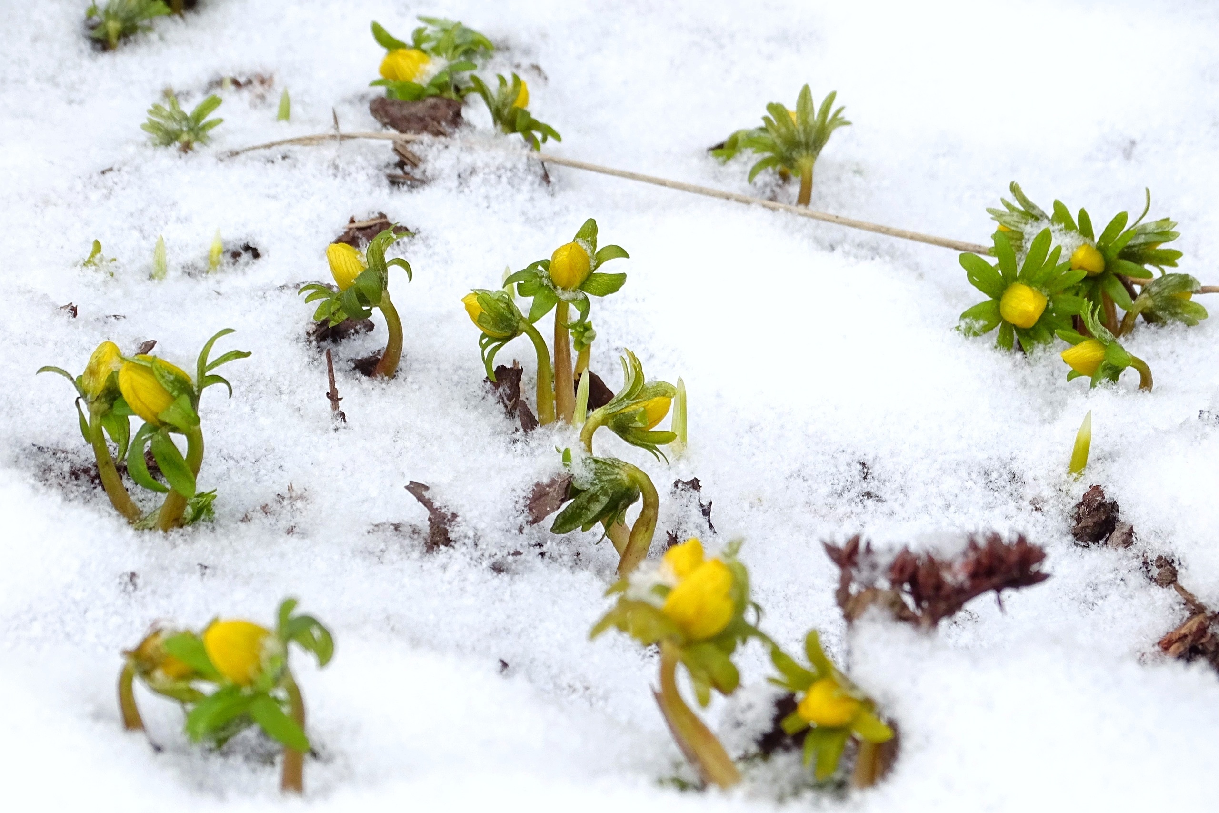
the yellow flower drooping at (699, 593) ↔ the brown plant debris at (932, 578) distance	6.1cm.
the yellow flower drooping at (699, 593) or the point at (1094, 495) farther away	The point at (1094, 495).
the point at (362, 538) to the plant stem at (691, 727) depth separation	13.3cm.
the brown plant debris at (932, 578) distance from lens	35.4cm.
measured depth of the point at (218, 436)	52.5cm.
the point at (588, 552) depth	50.8cm.
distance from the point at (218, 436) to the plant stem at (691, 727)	24.8cm.
